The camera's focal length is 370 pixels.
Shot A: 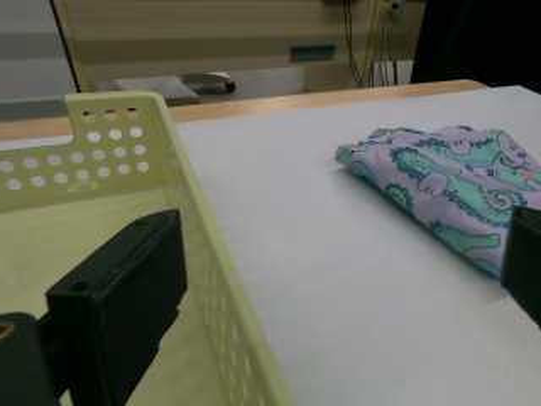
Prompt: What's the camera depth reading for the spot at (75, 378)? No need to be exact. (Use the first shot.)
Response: 7 cm

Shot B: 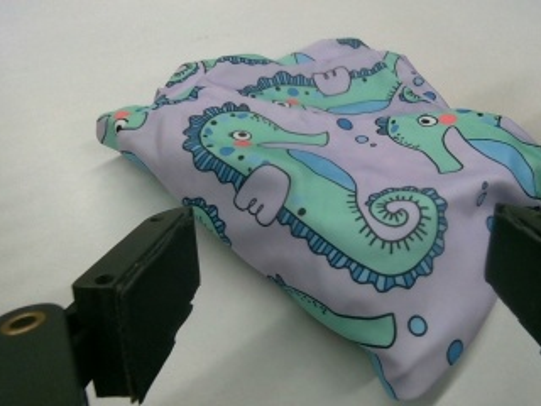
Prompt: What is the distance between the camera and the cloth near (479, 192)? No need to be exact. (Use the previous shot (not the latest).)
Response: 26 cm

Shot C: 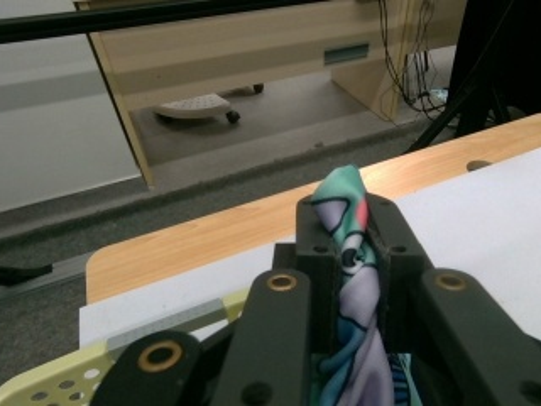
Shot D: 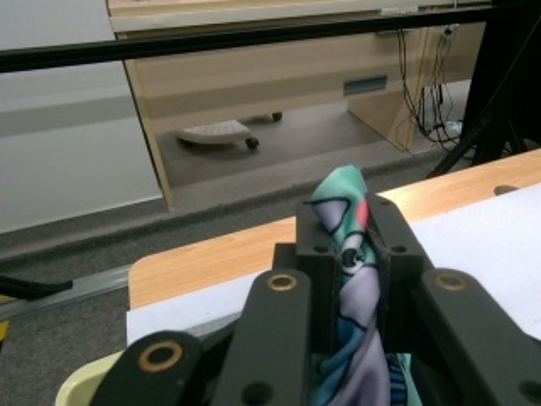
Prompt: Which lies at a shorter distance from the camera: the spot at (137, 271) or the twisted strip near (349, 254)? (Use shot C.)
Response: the twisted strip near (349, 254)

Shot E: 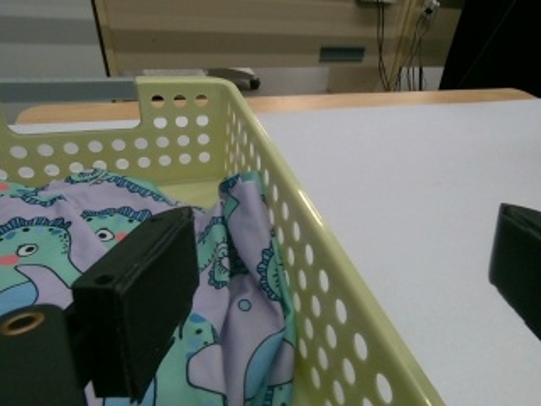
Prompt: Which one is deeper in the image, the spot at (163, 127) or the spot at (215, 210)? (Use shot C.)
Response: the spot at (163, 127)

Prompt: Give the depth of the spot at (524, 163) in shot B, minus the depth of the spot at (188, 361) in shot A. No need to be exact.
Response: -6 cm

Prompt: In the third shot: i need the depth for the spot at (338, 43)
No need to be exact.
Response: 143 cm

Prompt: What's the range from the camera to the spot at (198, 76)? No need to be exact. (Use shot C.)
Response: 133 cm

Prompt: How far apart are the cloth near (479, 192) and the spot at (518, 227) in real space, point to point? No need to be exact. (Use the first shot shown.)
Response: 21 cm

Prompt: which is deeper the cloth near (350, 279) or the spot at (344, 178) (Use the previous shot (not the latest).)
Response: the spot at (344, 178)

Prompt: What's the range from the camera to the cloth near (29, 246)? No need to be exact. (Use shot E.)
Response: 20 cm

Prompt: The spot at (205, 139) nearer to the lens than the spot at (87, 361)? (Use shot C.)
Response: no

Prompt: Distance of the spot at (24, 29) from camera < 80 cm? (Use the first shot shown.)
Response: no

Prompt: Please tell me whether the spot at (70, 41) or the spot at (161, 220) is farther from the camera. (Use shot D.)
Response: the spot at (161, 220)

